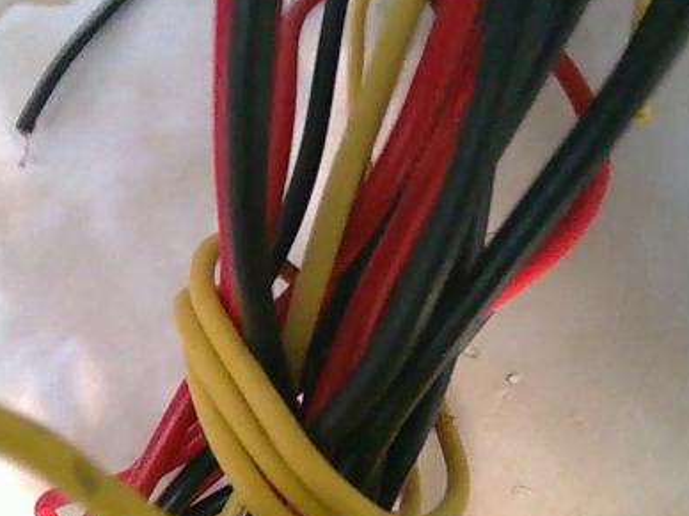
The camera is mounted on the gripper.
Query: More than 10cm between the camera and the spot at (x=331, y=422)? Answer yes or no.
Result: No
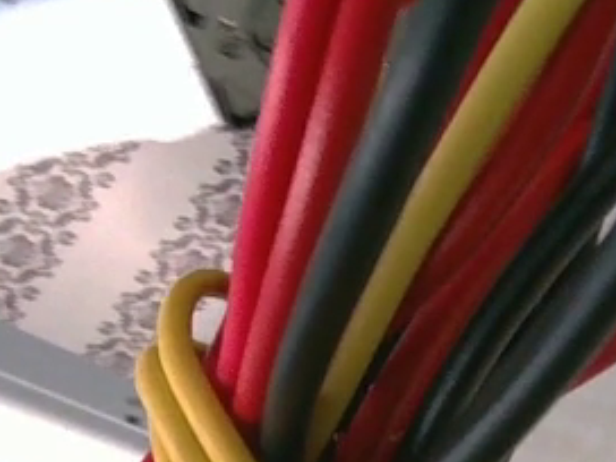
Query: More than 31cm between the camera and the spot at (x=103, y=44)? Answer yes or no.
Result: No
